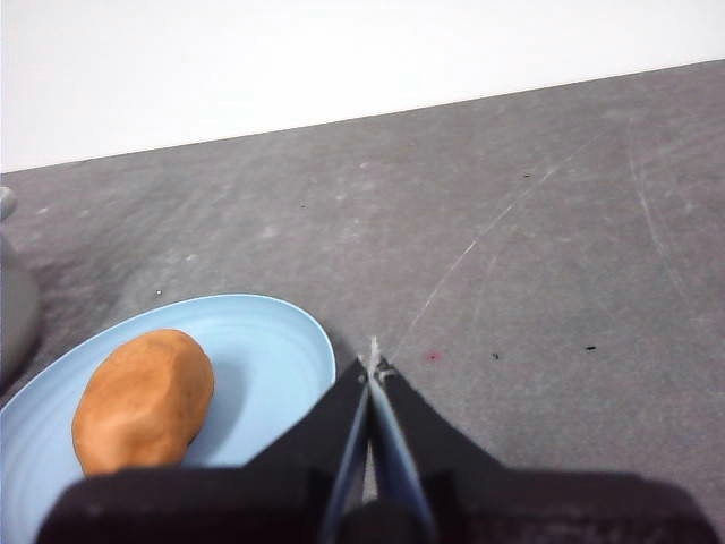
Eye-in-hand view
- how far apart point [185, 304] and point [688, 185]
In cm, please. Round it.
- Around 41cm
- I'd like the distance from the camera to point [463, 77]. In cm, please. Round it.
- Around 73cm
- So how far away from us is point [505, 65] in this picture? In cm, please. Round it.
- Around 71cm
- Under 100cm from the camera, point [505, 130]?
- Yes
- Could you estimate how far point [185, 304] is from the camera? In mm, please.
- Around 364mm
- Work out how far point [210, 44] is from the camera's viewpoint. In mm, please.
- Around 731mm
